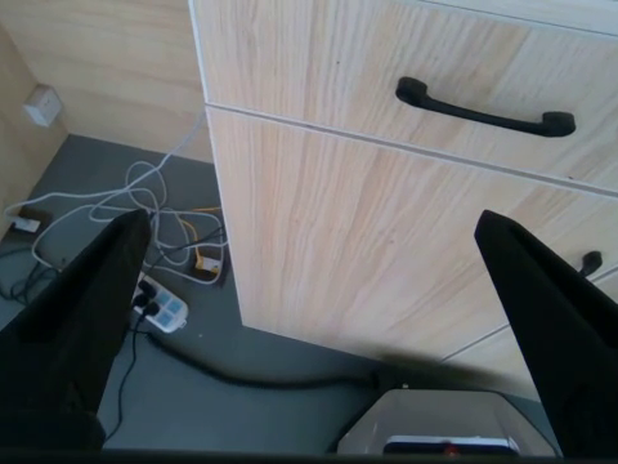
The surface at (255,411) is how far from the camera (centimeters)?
About 90.4 centimeters

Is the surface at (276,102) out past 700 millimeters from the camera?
No

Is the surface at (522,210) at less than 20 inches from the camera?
Yes

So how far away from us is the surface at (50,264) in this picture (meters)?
About 0.999 meters

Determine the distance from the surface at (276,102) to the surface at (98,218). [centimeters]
About 87.9 centimeters

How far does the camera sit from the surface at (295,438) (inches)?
About 35.0 inches

